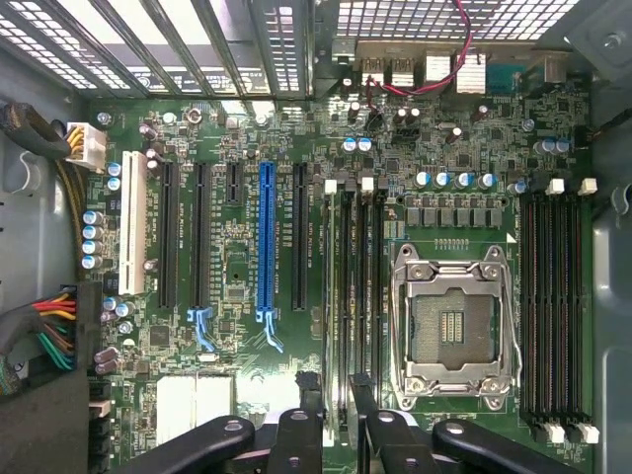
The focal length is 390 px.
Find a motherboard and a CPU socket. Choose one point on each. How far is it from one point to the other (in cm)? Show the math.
Motherboard: at (400, 241), depth ≈ 24.5 cm
CPU socket: at (452, 328), depth ≈ 24.1 cm
Gap across the image ≈ 6.3 cm
Depth gap = 24.5 - 24.1 = 0.4 cm
Straight-line distance = sqrt(gap across the image^2 + depth gap^2) = sqrt(6.3^2 + 0.4^2) = 6.3 cm
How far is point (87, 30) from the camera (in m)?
0.172
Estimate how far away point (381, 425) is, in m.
0.107
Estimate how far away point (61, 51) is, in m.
0.191
